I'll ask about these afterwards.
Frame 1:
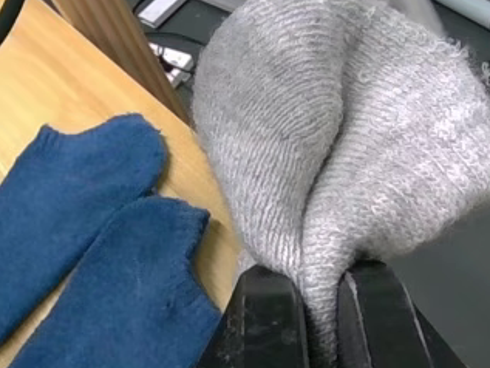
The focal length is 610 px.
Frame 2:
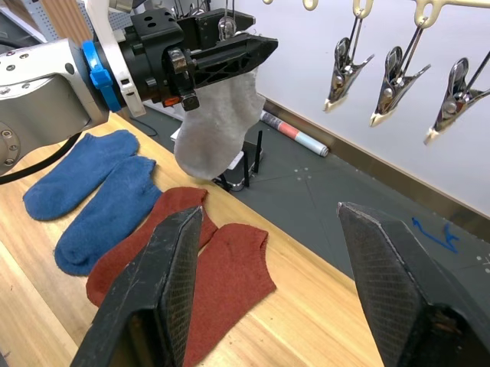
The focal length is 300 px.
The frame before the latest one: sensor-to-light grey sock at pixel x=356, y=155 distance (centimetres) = 9.5
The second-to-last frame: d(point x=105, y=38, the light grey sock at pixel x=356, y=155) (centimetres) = 41.3
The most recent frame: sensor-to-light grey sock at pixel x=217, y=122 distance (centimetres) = 32.3
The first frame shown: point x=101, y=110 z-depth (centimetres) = 39.2
